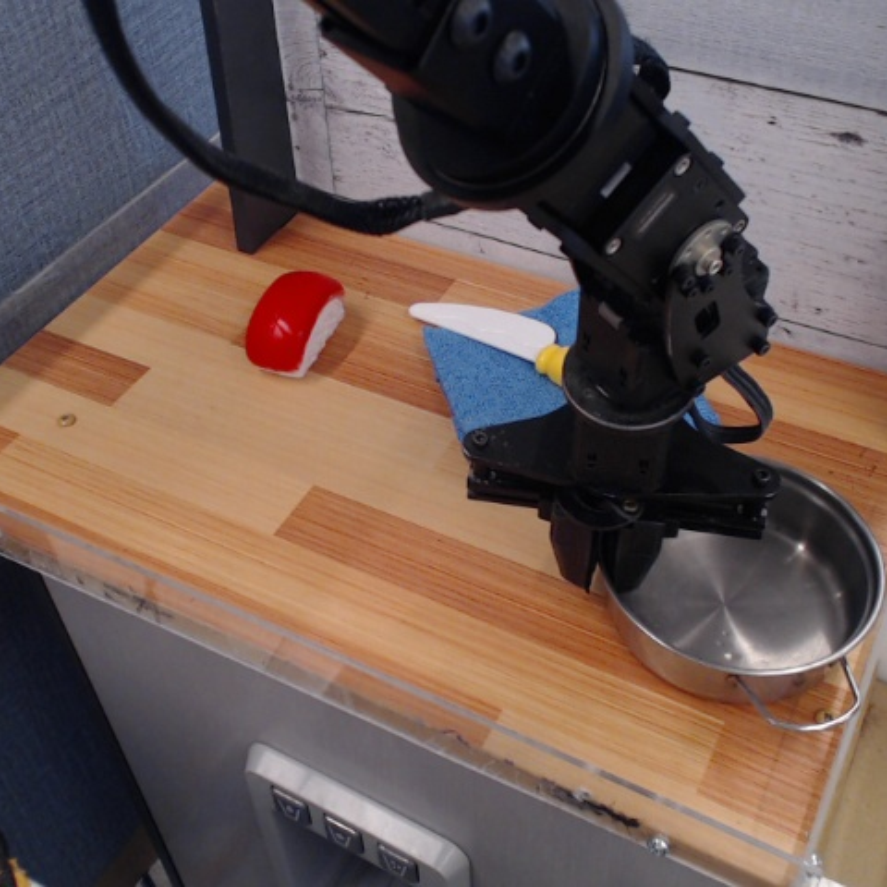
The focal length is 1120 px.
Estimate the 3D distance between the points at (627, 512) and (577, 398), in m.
0.07
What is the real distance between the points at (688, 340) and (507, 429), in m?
0.10
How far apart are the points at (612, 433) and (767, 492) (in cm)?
6.7
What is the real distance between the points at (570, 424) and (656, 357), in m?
0.08
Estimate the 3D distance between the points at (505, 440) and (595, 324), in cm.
7.4
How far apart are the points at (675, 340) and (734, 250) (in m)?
0.03
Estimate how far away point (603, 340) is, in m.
0.31
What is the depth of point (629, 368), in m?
0.31
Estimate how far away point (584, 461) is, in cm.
35.3
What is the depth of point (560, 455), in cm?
37.0
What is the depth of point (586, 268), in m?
0.32
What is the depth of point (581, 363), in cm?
33.1
